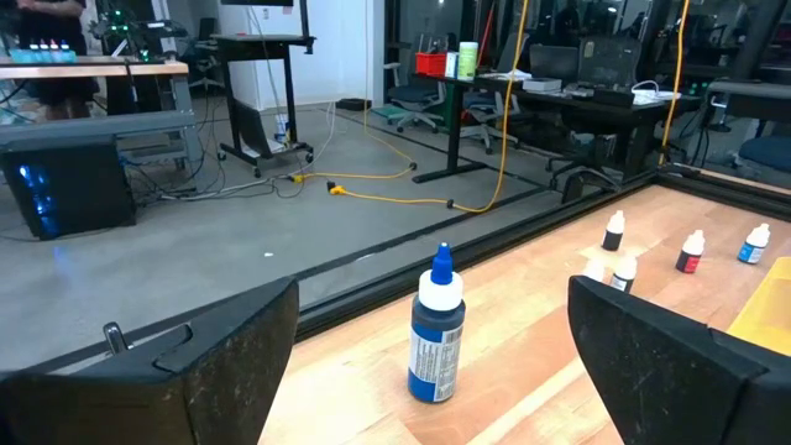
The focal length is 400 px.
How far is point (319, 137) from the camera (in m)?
3.77
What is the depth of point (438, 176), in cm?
303.6
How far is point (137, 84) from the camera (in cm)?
237.2
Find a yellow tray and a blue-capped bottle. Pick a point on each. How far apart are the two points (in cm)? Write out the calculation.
Yellow tray: pixel (761, 323), depth ≈ 30.1 cm
Blue-capped bottle: pixel (438, 307), depth ≈ 24.4 cm
Difference in the image plane ≈ 25.4 cm
Depth difference = 30.1 − 24.4 = 5.7 cm
Total distance = √(difference in the image plane² + depth difference²) = √(25.4² + 5.7²) = 26.0 cm
